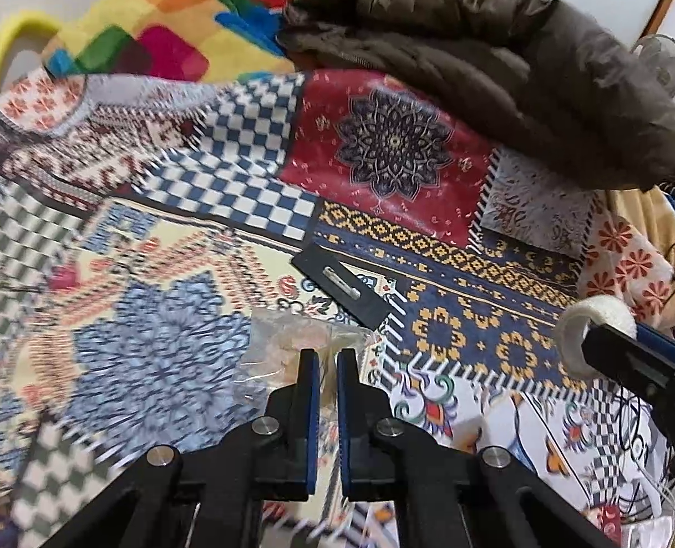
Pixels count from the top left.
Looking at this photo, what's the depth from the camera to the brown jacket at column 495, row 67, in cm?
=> Around 26.6 centimeters
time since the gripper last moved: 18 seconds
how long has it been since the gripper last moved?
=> 18 seconds
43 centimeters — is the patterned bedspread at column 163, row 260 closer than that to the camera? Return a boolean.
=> True
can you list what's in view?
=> patterned cloth, dark puffy garment, clear plastic packet, flat black piece, white roll-like thing, cables, black gripper
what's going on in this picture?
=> a black gripper is reaching over a colourful patchwork-patterned cloth, with a clear plastic packet by its tips and a flat black piece just beyond.
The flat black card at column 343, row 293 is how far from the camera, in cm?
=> Around 22.6 centimeters
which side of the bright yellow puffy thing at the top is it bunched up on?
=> the puffy thing is dark brown, not bright yellow, and it's bunched up towards the right.
